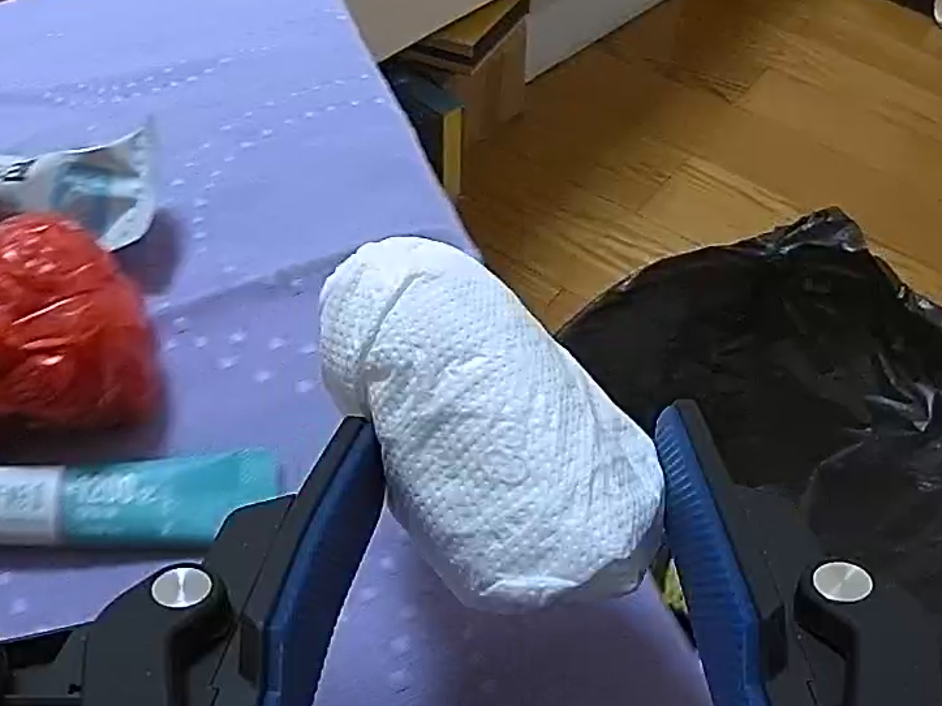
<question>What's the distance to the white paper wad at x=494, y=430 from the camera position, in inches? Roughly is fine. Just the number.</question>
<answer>4</answer>
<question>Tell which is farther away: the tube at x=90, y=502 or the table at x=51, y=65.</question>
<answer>table</answer>
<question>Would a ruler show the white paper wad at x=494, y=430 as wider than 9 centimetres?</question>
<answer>no</answer>
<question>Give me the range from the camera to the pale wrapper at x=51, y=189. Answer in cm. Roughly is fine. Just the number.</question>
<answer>20</answer>
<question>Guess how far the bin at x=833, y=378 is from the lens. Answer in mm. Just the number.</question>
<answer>401</answer>
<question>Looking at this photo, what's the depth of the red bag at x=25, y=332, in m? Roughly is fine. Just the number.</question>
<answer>0.15</answer>
